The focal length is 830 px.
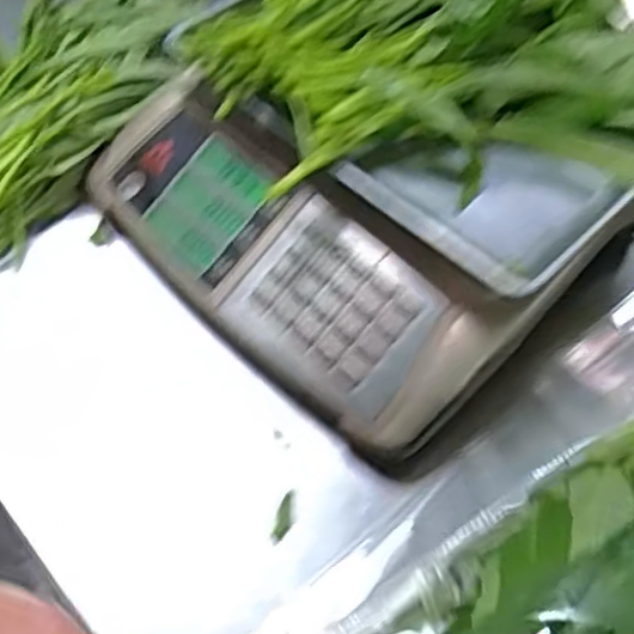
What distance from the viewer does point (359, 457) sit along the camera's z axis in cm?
57.2

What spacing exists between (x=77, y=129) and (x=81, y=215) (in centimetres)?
7.0

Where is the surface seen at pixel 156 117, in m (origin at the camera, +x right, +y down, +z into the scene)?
(-0.128, -0.158, 0.644)

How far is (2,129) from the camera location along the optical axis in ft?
2.155

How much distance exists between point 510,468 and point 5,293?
0.397 m

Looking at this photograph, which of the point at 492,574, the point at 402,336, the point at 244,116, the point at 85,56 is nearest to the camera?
the point at 492,574

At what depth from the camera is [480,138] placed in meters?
0.590

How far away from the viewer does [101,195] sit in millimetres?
638

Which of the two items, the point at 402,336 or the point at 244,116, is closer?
the point at 402,336

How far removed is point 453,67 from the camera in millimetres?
590

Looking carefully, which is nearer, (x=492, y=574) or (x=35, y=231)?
(x=492, y=574)

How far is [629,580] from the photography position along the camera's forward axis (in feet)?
1.230

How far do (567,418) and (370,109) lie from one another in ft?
0.823

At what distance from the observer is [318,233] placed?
1.929ft

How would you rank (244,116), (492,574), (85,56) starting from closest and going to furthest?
(492,574)
(244,116)
(85,56)

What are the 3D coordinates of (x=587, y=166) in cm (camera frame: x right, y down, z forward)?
(19.0, -10.7, 59.9)

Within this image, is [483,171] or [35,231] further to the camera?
[35,231]

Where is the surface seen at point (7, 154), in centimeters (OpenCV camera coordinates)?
(-24.2, -12.7, 62.7)

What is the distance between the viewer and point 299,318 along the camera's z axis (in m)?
0.575

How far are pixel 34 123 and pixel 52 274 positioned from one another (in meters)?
0.120

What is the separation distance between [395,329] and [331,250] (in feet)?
0.238

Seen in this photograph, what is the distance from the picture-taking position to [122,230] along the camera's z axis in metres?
0.632

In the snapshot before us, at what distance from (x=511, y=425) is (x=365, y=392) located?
11.2 cm
